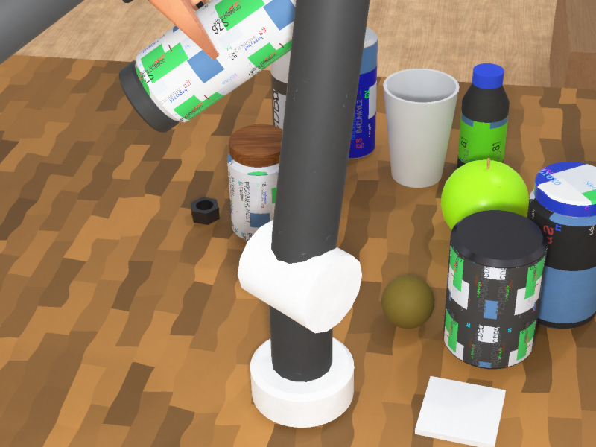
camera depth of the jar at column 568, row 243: 84.3 cm
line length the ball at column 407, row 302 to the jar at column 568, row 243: 13.6 cm
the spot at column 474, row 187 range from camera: 95.8 cm
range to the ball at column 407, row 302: 87.8 cm
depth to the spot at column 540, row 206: 84.9 cm
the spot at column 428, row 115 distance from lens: 102.3 cm
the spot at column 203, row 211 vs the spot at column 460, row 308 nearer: The spot at column 460, row 308
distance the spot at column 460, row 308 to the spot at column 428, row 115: 25.0 cm
